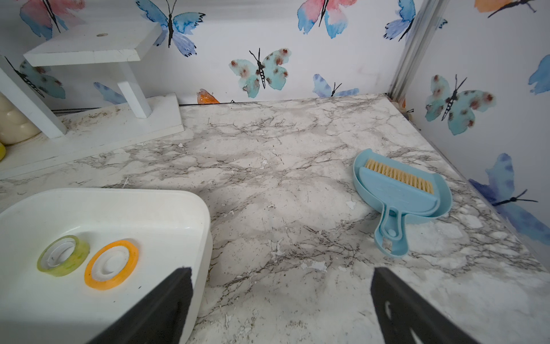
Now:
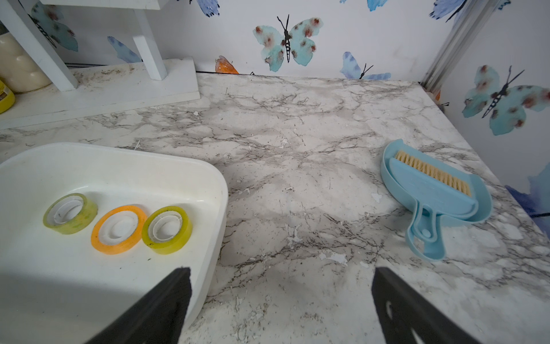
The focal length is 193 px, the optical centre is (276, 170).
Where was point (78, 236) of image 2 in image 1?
[72, 276]
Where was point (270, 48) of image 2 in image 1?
[246, 78]
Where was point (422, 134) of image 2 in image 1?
[389, 141]
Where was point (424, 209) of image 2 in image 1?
[391, 210]
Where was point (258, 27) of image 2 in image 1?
[233, 61]
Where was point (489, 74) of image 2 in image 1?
[440, 82]
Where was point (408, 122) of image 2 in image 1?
[377, 132]
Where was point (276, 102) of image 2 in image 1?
[255, 126]
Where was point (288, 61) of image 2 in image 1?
[264, 87]
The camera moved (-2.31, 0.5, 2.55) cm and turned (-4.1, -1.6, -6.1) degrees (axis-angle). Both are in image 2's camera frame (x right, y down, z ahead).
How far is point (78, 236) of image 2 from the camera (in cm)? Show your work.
Match in image 1: (72, 276)
Lens distortion: small, but non-square pixels can throw off triangulation
Depth by eye: about 22.0 cm
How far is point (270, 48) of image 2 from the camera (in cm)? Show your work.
Match in image 1: (246, 78)
Lens distortion: small, but non-square pixels can throw off triangulation
Depth by eye: about 44.2 cm
